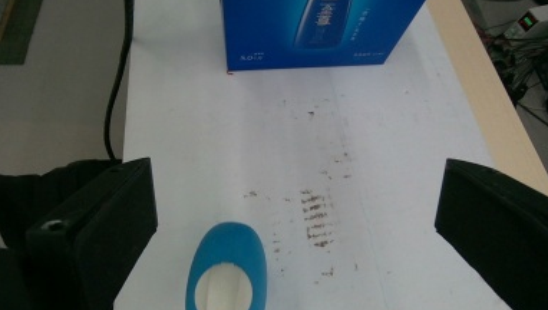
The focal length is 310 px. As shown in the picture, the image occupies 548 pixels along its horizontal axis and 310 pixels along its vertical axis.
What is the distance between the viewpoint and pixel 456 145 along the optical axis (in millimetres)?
446

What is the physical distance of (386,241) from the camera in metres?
0.385

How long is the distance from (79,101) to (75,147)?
0.192 meters

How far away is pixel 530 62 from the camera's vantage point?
4.364ft

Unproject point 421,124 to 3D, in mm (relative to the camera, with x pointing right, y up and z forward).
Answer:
(213, 45, 455)

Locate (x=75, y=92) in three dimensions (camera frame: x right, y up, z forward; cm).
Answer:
(-76.9, 24.2, 117.8)

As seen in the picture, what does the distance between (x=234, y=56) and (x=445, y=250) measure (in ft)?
1.214

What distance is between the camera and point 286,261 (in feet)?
1.200

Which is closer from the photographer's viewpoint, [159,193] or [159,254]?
[159,254]

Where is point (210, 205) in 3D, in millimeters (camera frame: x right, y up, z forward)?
(-79, -63, 383)

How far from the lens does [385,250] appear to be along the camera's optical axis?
0.381 meters

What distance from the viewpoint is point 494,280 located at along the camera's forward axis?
0.250ft

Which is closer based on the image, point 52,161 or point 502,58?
point 52,161

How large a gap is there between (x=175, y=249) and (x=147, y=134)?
0.158 metres

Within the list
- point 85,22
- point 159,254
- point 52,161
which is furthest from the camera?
point 85,22

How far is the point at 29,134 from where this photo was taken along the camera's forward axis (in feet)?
3.621

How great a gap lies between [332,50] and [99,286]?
43.7cm

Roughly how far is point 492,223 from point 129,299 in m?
0.365

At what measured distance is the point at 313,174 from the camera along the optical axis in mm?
411

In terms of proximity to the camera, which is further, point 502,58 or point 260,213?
point 502,58

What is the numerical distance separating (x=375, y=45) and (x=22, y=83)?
4.403 feet

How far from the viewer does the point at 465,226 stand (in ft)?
0.276

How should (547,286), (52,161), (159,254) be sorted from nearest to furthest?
(547,286)
(159,254)
(52,161)
